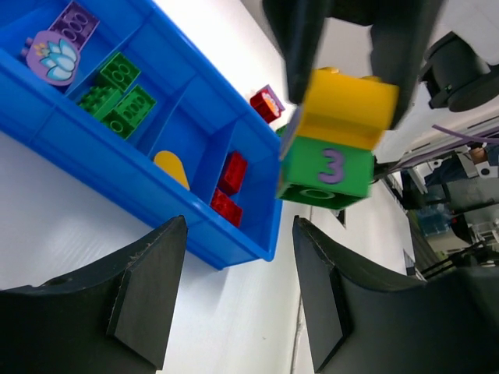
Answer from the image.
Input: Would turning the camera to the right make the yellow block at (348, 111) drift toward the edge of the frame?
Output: No.
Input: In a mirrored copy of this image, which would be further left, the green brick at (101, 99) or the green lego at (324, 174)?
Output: The green lego.
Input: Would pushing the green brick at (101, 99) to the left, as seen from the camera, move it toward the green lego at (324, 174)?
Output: No.
